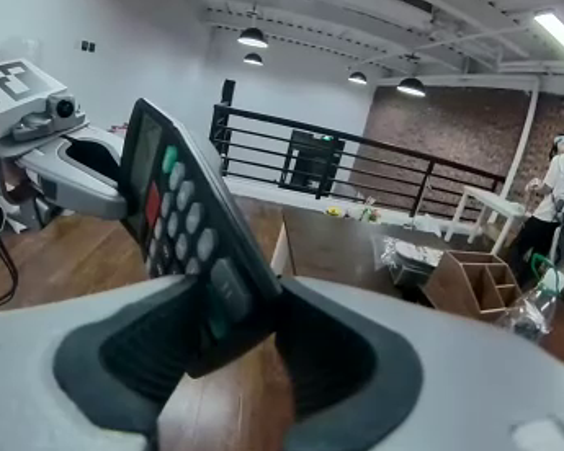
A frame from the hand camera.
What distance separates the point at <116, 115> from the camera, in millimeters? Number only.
2350
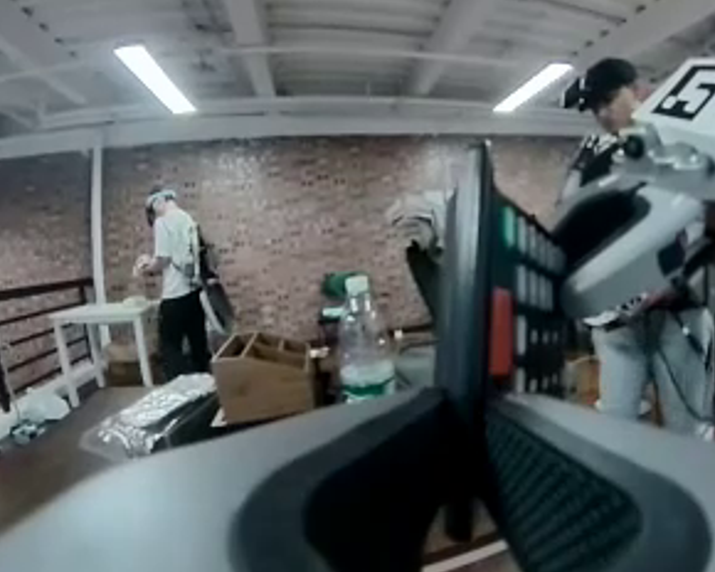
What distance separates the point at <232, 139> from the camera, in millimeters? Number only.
3889
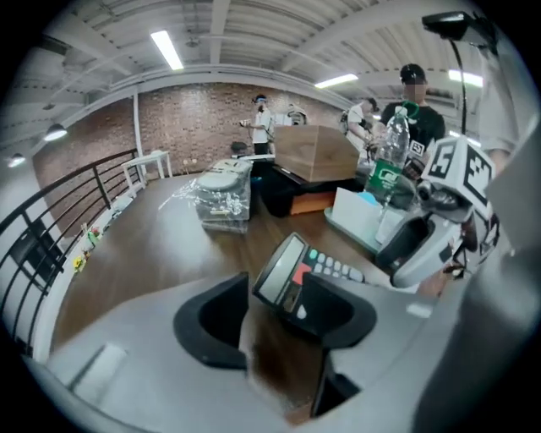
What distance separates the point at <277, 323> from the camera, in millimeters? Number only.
125
